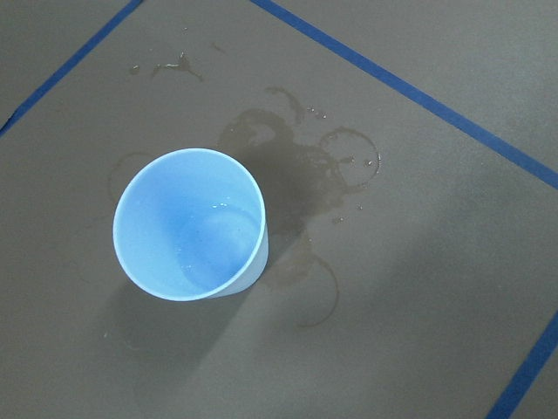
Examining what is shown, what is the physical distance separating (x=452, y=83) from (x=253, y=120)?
5.84 inches

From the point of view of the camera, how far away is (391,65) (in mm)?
304

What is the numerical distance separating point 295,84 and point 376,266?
0.150 m

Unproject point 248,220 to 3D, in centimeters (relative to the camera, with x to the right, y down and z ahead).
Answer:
(-2.1, 0.8, 27.3)

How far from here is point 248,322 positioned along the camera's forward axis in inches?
10.32

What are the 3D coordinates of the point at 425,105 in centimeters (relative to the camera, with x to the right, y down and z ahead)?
(10.6, -7.4, 29.1)

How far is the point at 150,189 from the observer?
8.66 inches

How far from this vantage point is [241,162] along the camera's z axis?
295 mm

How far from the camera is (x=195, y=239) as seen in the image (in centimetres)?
27.4

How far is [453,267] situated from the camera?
0.844 ft

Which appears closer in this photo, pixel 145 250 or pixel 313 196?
pixel 145 250

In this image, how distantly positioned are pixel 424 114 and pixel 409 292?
0.127 metres

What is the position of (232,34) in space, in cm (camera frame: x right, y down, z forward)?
(-3.8, -14.2, 32.9)

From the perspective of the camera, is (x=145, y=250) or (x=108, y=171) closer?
(x=145, y=250)

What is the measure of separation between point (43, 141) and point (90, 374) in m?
0.182

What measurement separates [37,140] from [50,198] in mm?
53

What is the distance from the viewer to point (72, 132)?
31.9 cm

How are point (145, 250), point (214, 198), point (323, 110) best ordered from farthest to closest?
point (323, 110) > point (214, 198) > point (145, 250)

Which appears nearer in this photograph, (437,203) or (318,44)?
(437,203)

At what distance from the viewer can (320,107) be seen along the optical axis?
30.1 cm

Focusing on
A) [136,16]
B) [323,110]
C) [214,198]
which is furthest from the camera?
[136,16]

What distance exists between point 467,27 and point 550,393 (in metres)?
0.256

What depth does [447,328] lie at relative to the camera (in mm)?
247
